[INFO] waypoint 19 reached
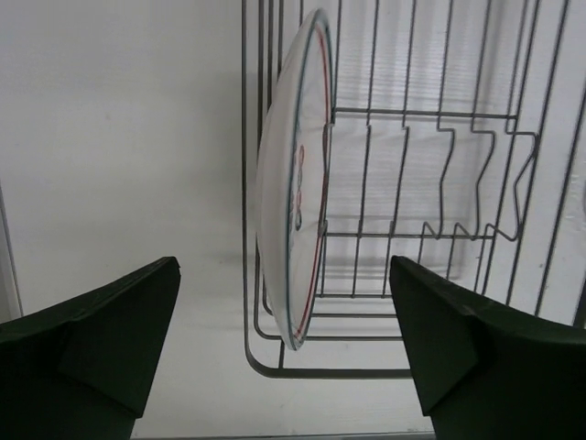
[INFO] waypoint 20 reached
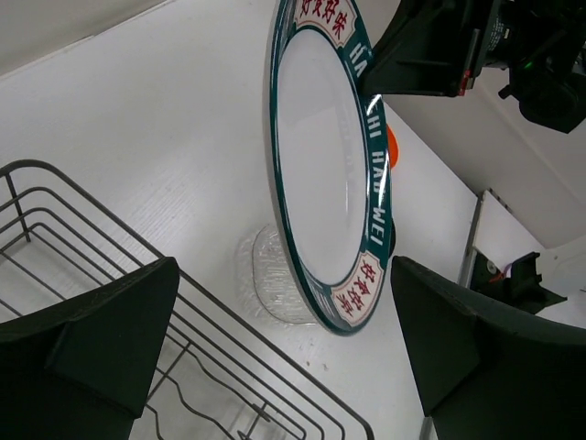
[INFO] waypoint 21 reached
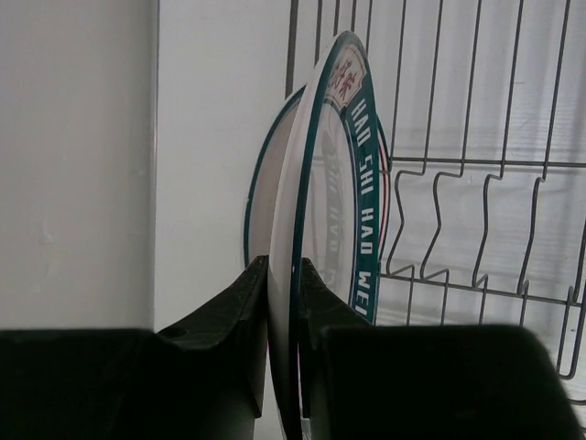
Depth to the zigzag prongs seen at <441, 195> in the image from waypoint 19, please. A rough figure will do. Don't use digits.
Thirty-four centimetres.
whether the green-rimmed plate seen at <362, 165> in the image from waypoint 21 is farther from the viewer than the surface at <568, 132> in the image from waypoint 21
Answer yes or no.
No.
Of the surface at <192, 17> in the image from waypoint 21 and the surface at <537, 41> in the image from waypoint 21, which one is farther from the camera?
The surface at <192, 17> in the image from waypoint 21.
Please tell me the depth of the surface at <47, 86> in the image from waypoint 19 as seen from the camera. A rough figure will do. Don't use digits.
Thirty centimetres.
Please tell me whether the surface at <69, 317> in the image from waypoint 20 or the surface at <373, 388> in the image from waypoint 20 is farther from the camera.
The surface at <373, 388> in the image from waypoint 20.
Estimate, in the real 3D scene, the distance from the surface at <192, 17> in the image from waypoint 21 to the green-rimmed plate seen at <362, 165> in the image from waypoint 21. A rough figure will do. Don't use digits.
Thirty-three centimetres.
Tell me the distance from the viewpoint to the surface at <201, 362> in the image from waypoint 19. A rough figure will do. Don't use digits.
Thirty-eight centimetres.
